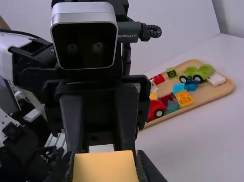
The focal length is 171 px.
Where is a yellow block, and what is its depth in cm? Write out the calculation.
Location: (105, 172)
Opposite edges: (73, 175), (137, 175)
Span in the image = 137 - 73 = 64 px
True span ~ 3.0 cm
Depth = focal length * true span / span in the image = 171 * 3.0 / 64 = 8.0 cm
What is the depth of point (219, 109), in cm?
39.1
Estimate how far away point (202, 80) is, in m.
0.495
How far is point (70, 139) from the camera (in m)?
0.116
